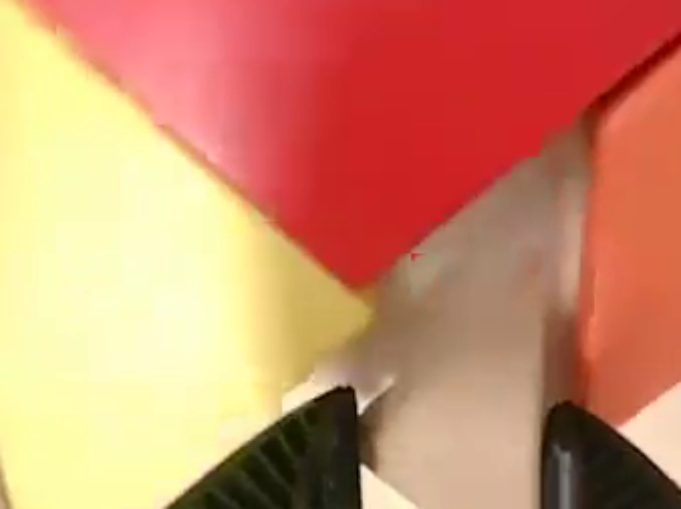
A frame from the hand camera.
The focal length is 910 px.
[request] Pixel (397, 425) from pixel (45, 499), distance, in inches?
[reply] roughly 2.0 inches
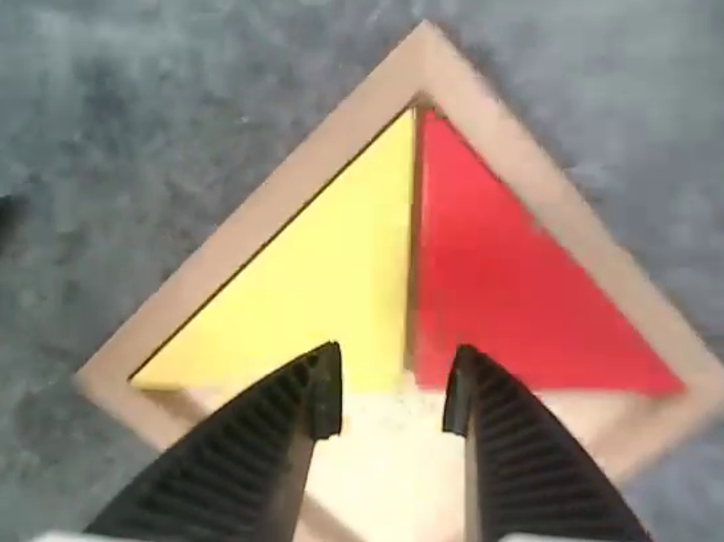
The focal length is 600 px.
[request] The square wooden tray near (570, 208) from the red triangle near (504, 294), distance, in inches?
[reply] roughly 1.0 inches
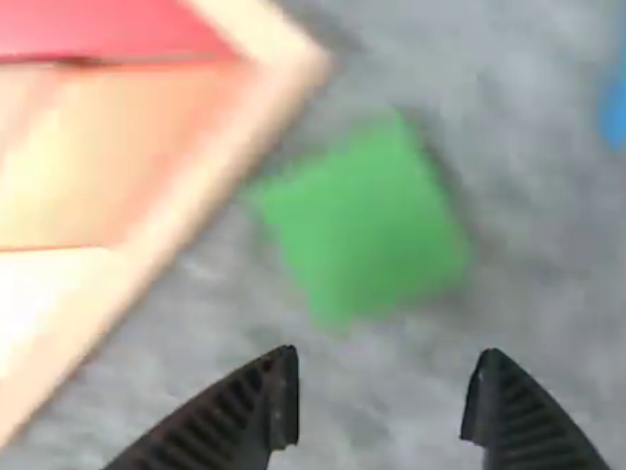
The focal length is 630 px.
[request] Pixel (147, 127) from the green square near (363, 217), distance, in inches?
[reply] roughly 1.9 inches
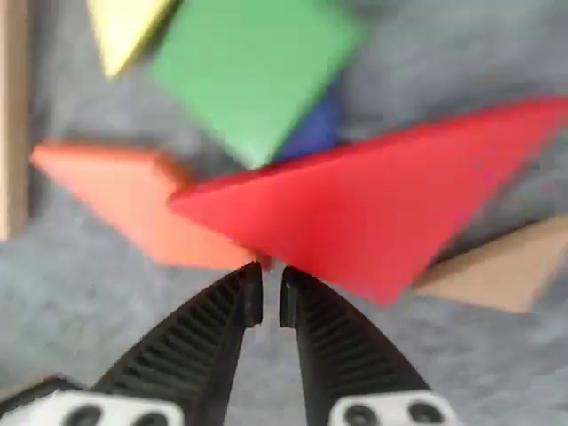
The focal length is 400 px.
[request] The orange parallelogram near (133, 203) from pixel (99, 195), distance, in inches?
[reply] roughly 0.4 inches
